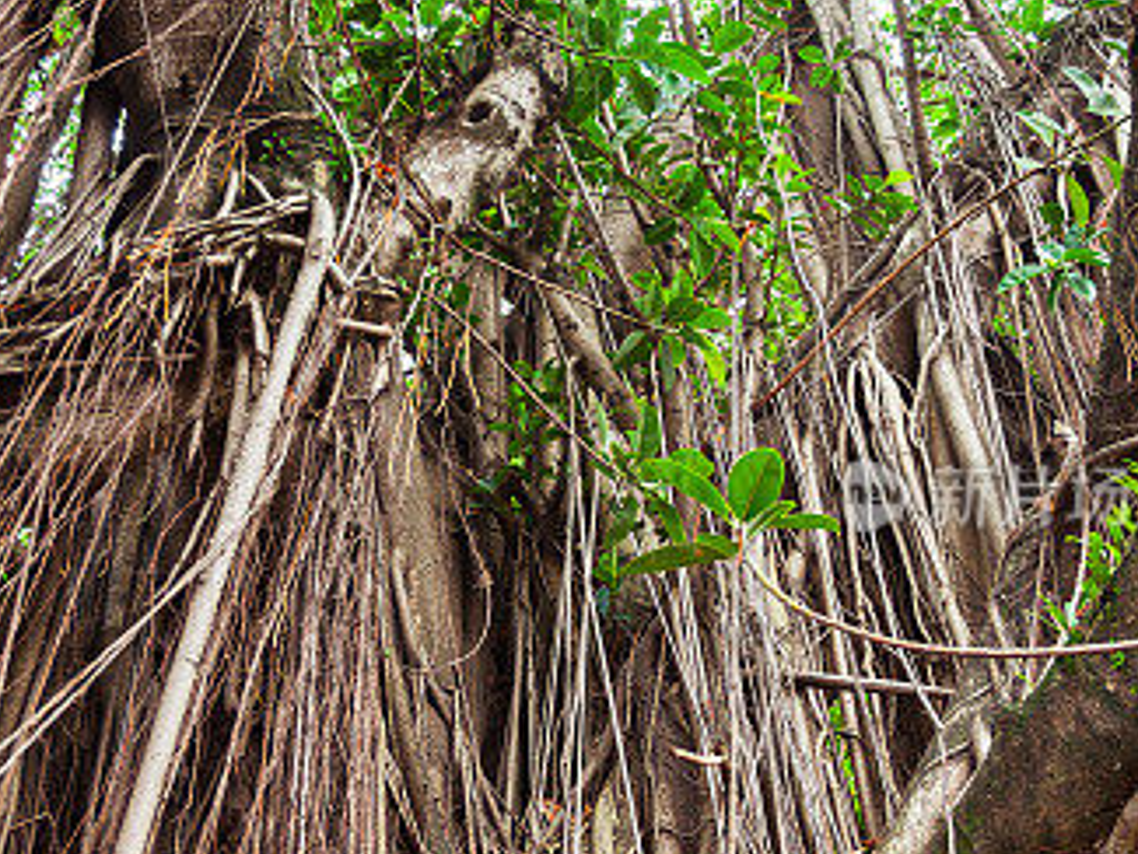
* **nearer to lens (the tree branch seen at column 1094, row 757 / the leafy plant seen at column 709, row 498):** The tree branch.
* **the surface at column 611, row 372 z distance from camera:** 3.02 m.
* **depth at the surface at column 250, row 768:** 2.13 m.
* **measured distance the tree branch seen at column 1094, row 757 to the leafy plant seen at column 709, row 498:** 0.67 m.
* **Euclidean the surface at column 611, row 372–the surface at column 250, row 768:** 1.13 m.
* **estimated 3D distance, the surface at column 271, row 631 to the surface at column 1122, row 432:** 1.03 m.
* **the surface at column 1122, row 432 camera distance:** 2.18 m.
